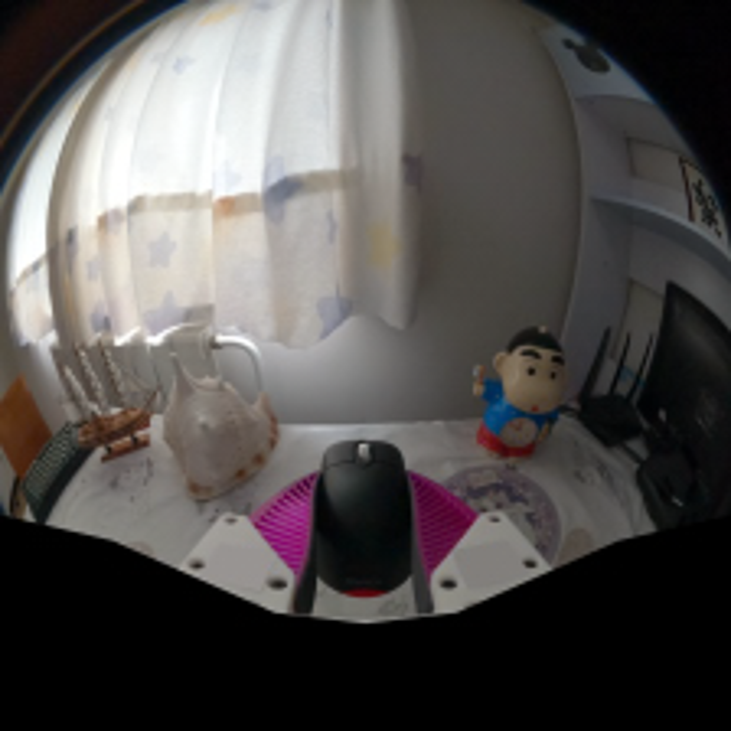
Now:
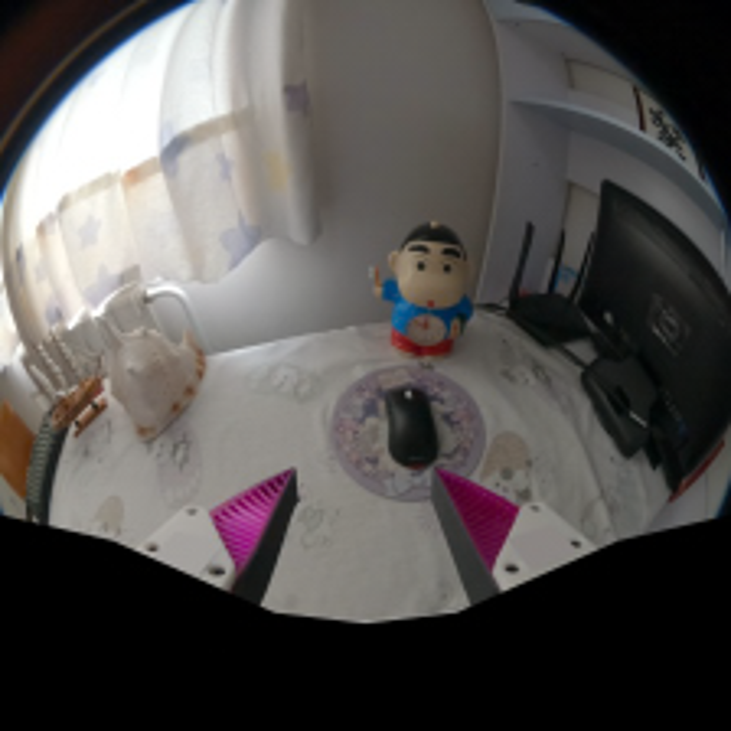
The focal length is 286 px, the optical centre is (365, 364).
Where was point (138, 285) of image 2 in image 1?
[207, 327]
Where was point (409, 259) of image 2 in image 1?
[519, 362]
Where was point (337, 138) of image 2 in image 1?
[440, 222]
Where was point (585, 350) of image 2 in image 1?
[640, 447]
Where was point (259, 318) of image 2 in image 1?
[330, 393]
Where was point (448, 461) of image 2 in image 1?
hidden
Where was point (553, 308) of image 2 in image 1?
[615, 409]
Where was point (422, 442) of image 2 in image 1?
hidden
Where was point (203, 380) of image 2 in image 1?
[275, 450]
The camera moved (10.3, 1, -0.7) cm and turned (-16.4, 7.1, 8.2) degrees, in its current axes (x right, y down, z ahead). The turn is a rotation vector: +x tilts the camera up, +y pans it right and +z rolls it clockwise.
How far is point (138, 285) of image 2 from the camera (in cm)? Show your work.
Same point in image 1: (207, 327)
Lens distortion: too large to triangulate
Depth by eye ≈ 52.8 cm
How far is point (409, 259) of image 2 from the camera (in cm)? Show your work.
Same point in image 1: (519, 362)
Lens distortion: too large to triangulate
Depth by eye ≈ 38.0 cm
